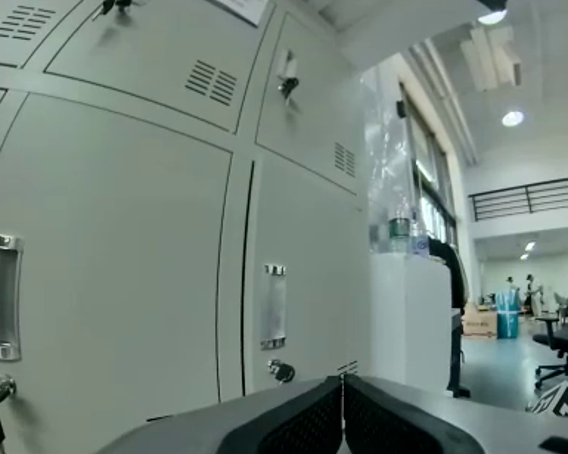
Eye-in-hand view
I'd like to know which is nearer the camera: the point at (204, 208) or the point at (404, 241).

point at (204, 208)

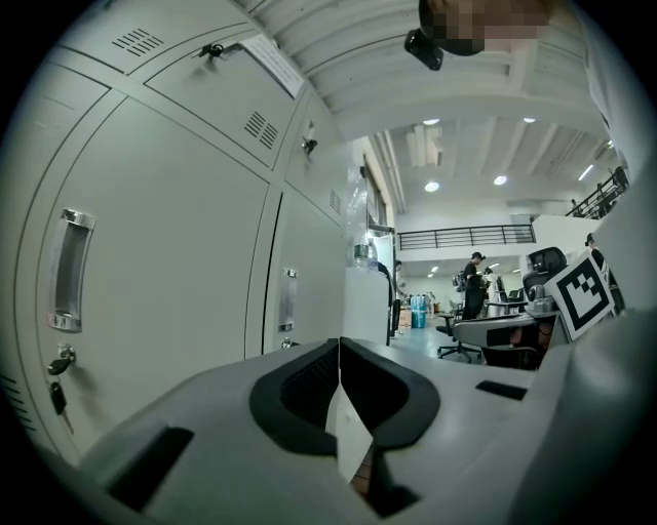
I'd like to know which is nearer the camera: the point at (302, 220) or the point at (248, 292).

point at (248, 292)

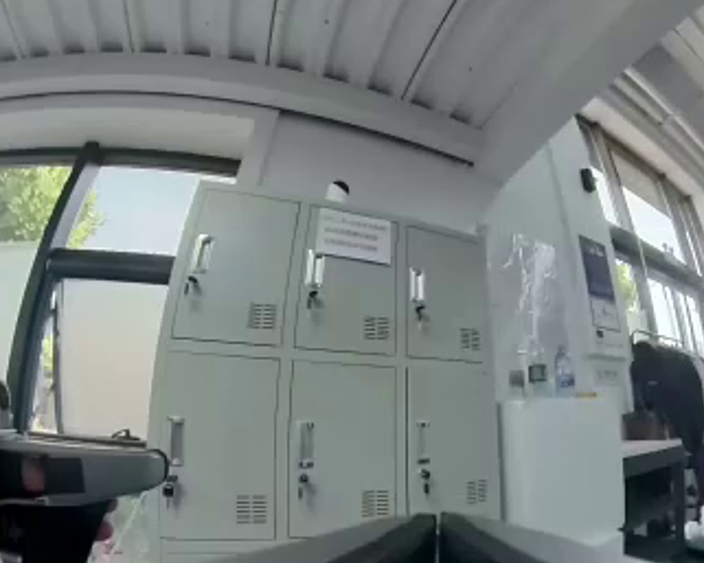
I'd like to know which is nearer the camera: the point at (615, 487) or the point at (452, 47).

point at (615, 487)

